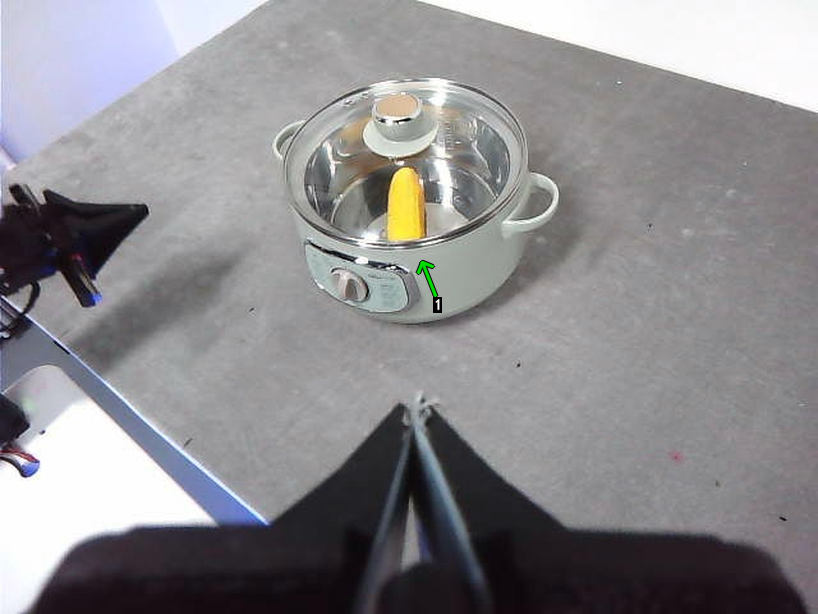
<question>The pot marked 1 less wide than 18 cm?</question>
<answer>no</answer>
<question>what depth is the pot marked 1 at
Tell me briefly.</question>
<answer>The pot marked 1 sits about 50.6 cm away.</answer>
